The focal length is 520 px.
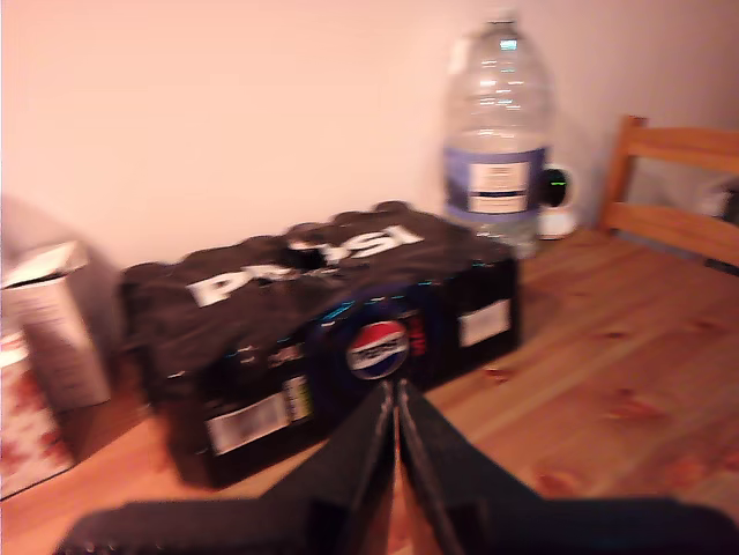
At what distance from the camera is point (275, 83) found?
63.3 centimetres

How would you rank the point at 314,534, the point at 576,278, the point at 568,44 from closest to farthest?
the point at 314,534, the point at 576,278, the point at 568,44

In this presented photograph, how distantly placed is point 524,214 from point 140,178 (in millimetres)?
509

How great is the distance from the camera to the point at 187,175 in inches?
24.30

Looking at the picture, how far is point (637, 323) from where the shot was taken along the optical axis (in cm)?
63.3

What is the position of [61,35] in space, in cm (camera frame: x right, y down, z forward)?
(-30.6, -24.1, 50.7)

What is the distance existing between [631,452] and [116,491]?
44.6 cm

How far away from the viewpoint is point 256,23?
0.60m

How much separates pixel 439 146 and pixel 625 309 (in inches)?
13.89

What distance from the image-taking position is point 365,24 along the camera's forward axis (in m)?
0.67

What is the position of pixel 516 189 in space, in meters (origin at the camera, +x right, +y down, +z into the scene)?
(0.195, -0.133, 0.733)

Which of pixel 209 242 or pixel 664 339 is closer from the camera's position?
pixel 664 339

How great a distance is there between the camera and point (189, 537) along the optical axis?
2.10 inches

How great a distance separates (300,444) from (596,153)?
0.84 meters

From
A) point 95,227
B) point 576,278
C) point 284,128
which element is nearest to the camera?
point 95,227

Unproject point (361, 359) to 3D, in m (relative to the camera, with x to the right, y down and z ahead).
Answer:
(-0.014, 0.069, 0.482)

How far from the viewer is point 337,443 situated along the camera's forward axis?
9.8 cm

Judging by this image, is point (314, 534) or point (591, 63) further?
point (591, 63)

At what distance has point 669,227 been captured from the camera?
876 millimetres

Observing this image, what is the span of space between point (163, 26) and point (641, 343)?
0.62 m

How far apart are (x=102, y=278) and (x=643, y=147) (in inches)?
33.42

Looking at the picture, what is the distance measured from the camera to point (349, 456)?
0.09m

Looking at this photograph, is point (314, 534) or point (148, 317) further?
point (148, 317)
